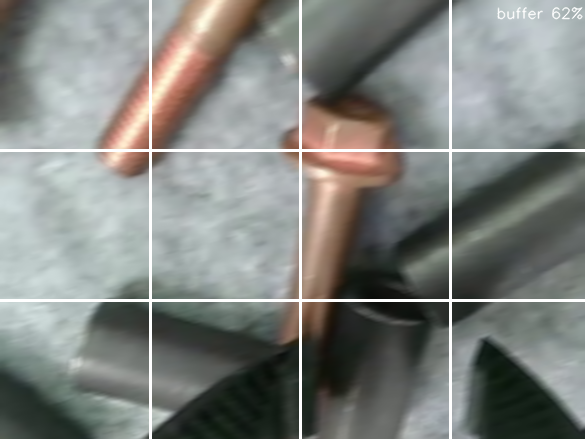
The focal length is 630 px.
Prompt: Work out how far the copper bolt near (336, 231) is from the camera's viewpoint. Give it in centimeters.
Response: 10.8 cm

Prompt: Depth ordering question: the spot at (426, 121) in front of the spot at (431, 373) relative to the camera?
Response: Yes

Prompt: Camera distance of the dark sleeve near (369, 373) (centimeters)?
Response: 11.4 cm

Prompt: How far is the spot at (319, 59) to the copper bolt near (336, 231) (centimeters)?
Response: 3.0 cm

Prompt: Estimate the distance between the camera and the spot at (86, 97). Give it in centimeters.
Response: 11.7 cm

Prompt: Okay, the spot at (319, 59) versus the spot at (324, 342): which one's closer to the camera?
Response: The spot at (319, 59)

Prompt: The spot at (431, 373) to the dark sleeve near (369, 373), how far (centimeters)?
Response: 2.3 cm

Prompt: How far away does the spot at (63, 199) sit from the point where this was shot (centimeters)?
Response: 12.5 cm

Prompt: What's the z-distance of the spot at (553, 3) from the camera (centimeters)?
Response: 10.1 cm

